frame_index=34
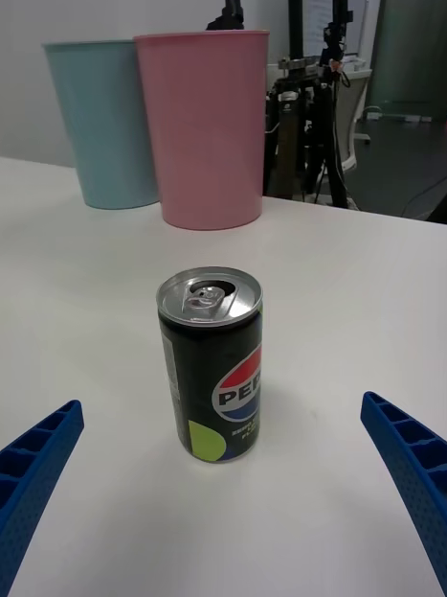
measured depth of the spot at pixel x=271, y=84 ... 270.5 centimeters
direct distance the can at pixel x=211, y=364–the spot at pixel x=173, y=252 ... 29.8 centimeters
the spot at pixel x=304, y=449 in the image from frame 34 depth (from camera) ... 22.3 centimeters
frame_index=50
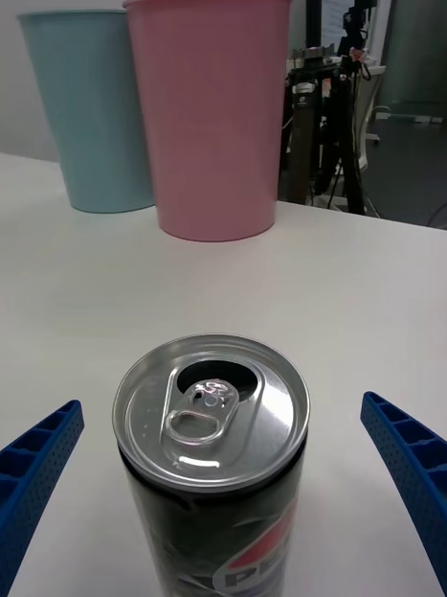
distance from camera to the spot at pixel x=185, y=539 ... 9.1 centimeters
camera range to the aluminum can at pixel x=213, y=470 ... 8.3 centimeters
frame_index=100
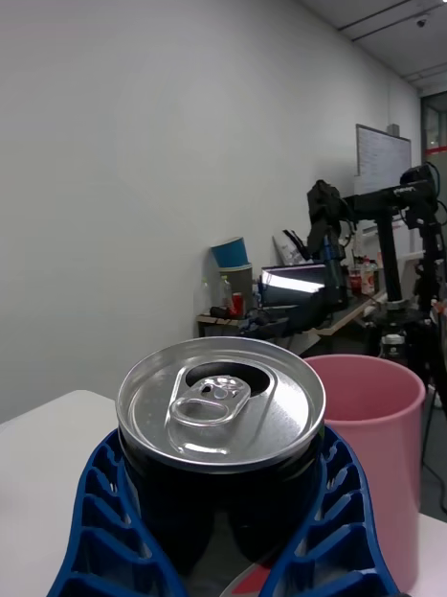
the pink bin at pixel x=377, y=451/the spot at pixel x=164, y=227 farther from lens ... the spot at pixel x=164, y=227
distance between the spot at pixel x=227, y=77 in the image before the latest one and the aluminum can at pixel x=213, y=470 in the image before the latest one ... 34.0 centimeters
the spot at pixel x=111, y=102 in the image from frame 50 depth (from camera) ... 43.2 centimeters
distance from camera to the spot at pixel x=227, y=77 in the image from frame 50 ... 33.0 centimeters
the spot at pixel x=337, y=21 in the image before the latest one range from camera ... 86.7 centimeters
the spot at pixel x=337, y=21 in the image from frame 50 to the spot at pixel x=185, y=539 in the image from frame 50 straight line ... 108.1 centimeters
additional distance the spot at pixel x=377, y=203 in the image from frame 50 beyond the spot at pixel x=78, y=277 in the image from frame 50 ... 250.4 centimeters
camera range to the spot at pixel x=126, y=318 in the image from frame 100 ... 173.9 centimeters
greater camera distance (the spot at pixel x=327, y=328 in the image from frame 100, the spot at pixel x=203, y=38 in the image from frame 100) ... the spot at pixel x=203, y=38 in the image from frame 100
